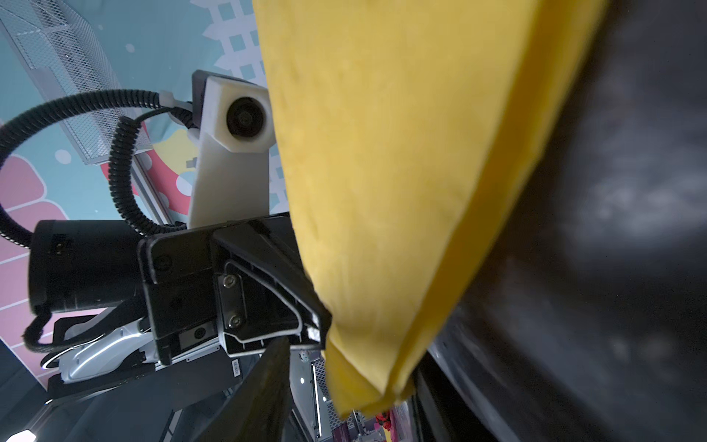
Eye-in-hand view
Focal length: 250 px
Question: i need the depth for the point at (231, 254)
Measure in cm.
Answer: 12.5 centimeters

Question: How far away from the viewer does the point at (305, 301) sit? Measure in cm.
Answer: 9.6 centimeters

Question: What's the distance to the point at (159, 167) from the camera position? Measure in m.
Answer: 0.631 meters

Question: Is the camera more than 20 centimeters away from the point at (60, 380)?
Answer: Yes

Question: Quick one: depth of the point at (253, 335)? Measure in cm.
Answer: 12.5 centimeters

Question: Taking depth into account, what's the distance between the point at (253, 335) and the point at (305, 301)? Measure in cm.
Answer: 5.0 centimeters

